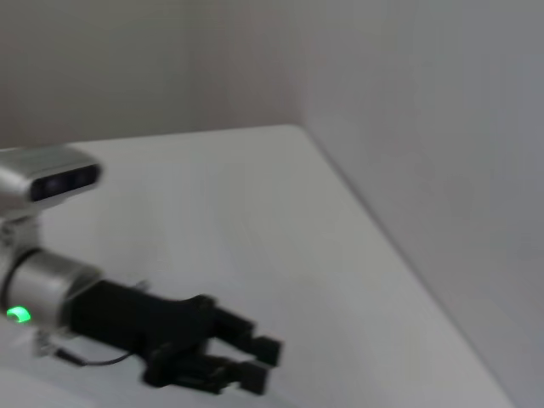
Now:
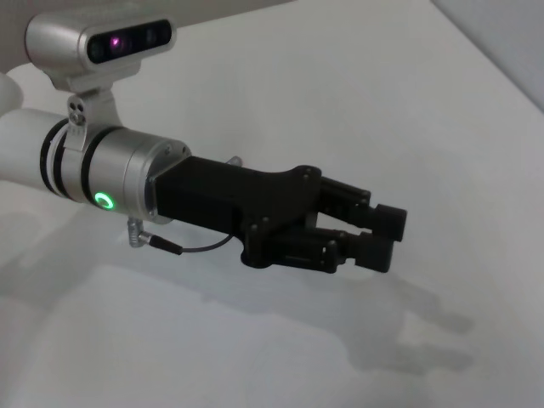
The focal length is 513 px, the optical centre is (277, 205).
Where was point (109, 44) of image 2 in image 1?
[47, 185]
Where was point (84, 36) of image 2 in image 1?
[29, 180]
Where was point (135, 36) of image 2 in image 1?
[69, 178]
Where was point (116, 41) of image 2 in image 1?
[53, 182]
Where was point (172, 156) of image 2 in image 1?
[87, 279]
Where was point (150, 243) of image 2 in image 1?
[56, 354]
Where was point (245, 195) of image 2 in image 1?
[150, 321]
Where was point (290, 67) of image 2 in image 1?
[199, 188]
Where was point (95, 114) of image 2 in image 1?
[22, 236]
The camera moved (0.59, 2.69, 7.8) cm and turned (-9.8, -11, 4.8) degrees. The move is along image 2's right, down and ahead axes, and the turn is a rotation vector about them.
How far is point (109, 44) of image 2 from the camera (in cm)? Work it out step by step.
Same point in image 1: (47, 185)
Lens distortion: small
Without the rotation = (47, 185) rotated by (9.8, 11, -4.8) degrees = (150, 114)
Shift in y = 114 - 44 = 70 px
Pixels from centre = 114 - 205 = -91 px
Depth = (focal length * move down - pixels from centre * move ahead) / shift = (513 * 2.69 - (-91) * 7.8) / 70 = (1379.97 - (-709.8)) / 70 = 2089.77 / 70 = 29.9 cm
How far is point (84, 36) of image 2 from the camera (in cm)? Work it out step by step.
Same point in image 1: (29, 180)
Lens distortion: small
Without the rotation = (29, 180) rotated by (9.8, 11, -4.8) degrees = (133, 111)
Shift in y = 111 - 36 = 75 px
Pixels from centre = 111 - 205 = -94 px
Depth = (focal length * move down - pixels from centre * move ahead) / shift = (513 * 2.69 - (-94) * 7.8) / 75 = (1379.97 - (-733.2)) / 75 = 2113.17 / 75 = 28.2 cm
